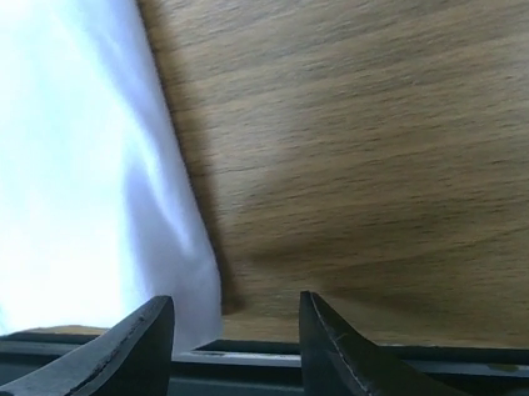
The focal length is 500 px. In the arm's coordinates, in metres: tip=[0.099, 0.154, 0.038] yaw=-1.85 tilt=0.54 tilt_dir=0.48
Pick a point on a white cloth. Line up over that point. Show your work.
White cloth: pixel (23, 201)
Spot straight below the gripper: (260, 274)
Gap right in the picture ≈ -0.089 m
Gap up in the picture ≈ 0.017 m
Picture right, in the arm's axes = (cos(yaw), sin(yaw)) = (cos(-1.85), sin(-1.85)) = (-0.276, -0.961)
Picture up, in the arm's axes = (-sin(yaw), cos(yaw)) = (0.961, -0.276)
Move = gap right × picture right + gap up × picture up = -0.089 × (-0.276, -0.961) + 0.017 × (0.961, -0.276) = (0.041, 0.081) m
Target = tip + move = (0.099, 0.154) + (0.041, 0.081) = (0.140, 0.235) m
Length of the move = √(0.041² + 0.081²) = 0.091 m
Lined up already (within 0.02 m)? 0.091 ≥ 0.02, so no
